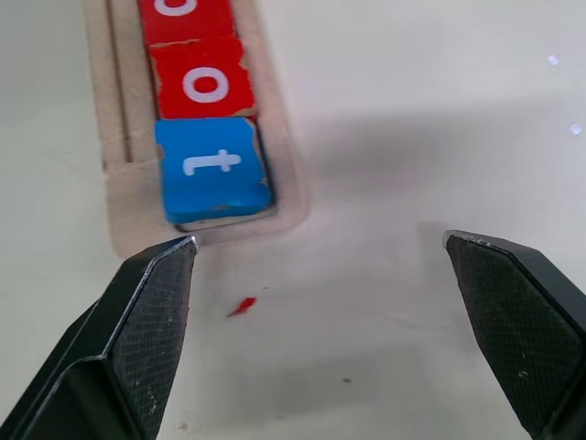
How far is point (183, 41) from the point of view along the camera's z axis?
0.12 metres

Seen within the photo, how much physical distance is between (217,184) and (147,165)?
0.083 feet

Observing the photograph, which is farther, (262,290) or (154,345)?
(262,290)

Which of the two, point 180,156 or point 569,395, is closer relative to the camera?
point 569,395

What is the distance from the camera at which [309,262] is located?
0.372ft

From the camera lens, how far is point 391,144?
129 mm

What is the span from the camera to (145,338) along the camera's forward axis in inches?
2.61

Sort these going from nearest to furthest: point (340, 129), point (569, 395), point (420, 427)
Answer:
point (569, 395) → point (420, 427) → point (340, 129)

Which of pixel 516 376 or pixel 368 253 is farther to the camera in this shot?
pixel 368 253

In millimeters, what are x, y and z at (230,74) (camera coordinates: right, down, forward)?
(-20, -49, 121)

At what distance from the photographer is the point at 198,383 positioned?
9.9 centimetres

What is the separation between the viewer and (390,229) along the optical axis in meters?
0.12

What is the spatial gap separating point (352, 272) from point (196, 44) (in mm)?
92

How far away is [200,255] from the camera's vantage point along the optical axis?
0.359 feet

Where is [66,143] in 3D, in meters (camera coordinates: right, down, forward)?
(-0.072, -0.025, 0.116)

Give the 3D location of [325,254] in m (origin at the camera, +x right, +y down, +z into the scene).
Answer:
(0.012, 0.011, 0.115)

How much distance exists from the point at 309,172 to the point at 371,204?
23mm

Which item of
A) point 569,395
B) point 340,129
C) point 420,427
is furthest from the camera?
point 340,129

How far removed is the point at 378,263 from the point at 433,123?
5.9cm

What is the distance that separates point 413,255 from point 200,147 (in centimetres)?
7.6

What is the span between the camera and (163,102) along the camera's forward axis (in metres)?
0.11

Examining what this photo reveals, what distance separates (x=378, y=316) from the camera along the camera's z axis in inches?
4.36

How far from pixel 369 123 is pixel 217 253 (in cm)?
7.1
